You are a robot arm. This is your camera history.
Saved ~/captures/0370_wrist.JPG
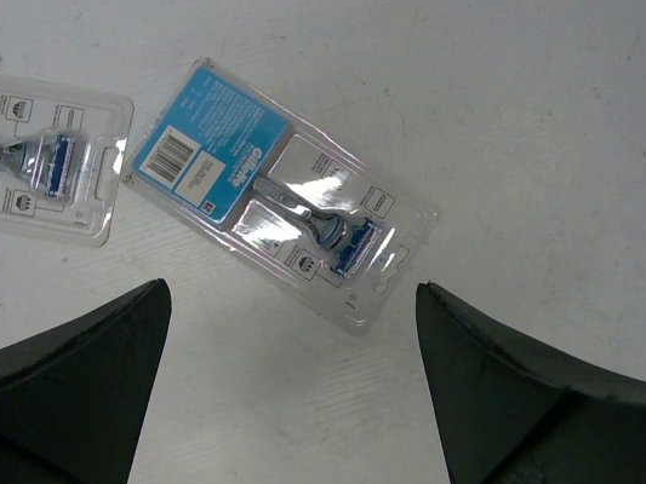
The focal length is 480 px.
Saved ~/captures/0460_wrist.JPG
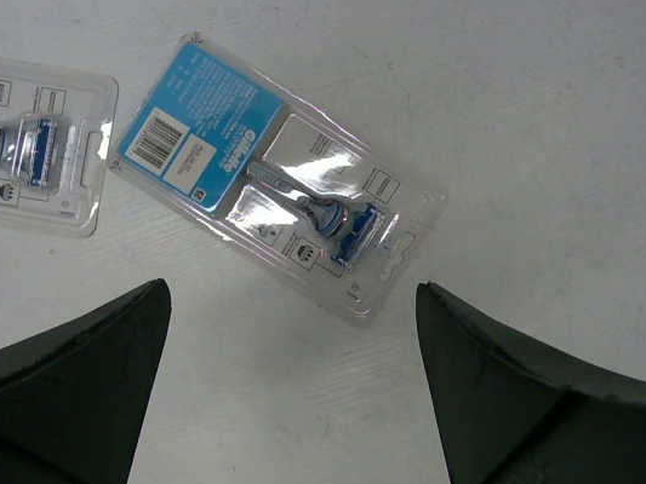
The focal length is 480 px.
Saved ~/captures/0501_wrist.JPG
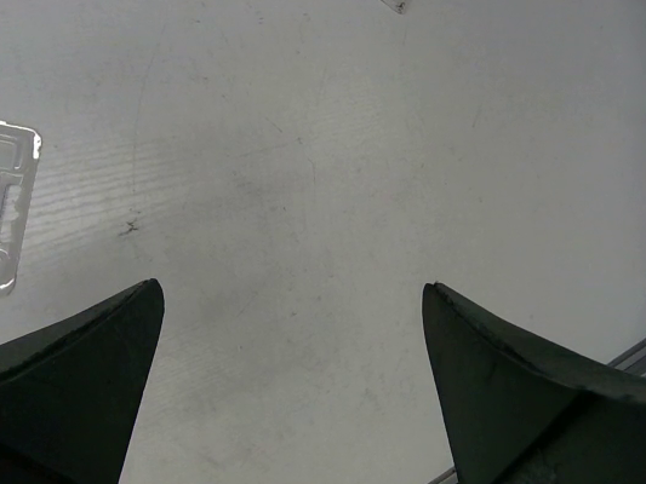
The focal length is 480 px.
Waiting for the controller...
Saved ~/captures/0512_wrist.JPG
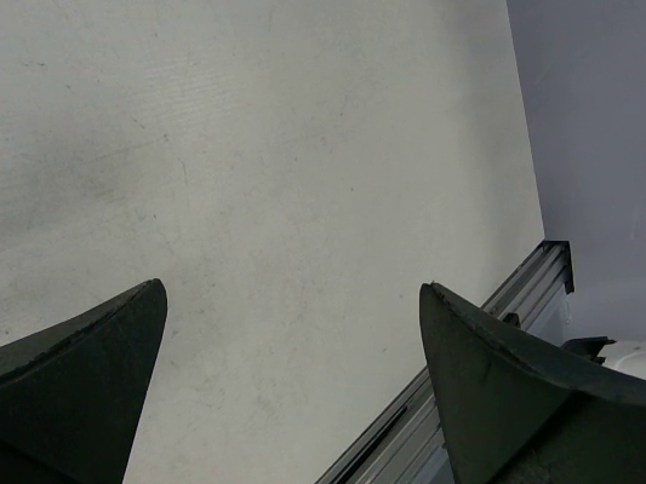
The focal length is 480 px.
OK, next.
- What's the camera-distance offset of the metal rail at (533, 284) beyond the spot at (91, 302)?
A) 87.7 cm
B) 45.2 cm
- B) 45.2 cm
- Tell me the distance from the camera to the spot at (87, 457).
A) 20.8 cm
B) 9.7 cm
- B) 9.7 cm
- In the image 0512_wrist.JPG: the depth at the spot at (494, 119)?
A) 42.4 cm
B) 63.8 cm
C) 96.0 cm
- B) 63.8 cm
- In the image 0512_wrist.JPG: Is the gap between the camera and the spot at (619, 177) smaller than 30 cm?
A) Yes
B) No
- B) No
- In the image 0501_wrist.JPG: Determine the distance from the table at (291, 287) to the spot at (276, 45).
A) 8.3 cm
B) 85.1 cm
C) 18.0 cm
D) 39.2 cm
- C) 18.0 cm
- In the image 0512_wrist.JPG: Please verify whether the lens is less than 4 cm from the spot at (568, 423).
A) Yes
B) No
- B) No
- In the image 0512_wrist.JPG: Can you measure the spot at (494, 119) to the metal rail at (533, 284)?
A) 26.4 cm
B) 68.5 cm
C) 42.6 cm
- A) 26.4 cm
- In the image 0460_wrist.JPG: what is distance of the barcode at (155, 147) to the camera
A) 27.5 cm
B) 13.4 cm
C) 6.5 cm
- A) 27.5 cm
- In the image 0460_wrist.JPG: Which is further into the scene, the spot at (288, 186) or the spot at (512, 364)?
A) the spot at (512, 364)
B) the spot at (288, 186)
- B) the spot at (288, 186)
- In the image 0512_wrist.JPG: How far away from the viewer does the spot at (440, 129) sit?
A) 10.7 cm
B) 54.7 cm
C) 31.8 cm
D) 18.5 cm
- B) 54.7 cm
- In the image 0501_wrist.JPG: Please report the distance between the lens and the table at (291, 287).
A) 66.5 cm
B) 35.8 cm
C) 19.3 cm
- B) 35.8 cm
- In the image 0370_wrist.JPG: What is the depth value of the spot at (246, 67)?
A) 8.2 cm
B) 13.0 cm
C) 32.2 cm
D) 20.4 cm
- C) 32.2 cm
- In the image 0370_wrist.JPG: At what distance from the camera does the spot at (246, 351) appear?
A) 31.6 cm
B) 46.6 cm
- A) 31.6 cm
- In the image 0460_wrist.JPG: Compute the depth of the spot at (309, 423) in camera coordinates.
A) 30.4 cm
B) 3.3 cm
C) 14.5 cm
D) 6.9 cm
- A) 30.4 cm
